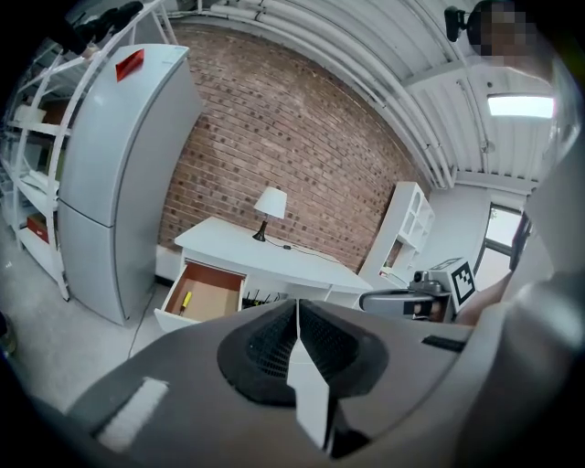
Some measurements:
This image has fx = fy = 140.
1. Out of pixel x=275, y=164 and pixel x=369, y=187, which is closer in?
pixel x=275, y=164
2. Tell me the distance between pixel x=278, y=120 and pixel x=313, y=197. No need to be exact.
roughly 29 in
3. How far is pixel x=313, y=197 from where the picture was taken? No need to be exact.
roughly 49 in
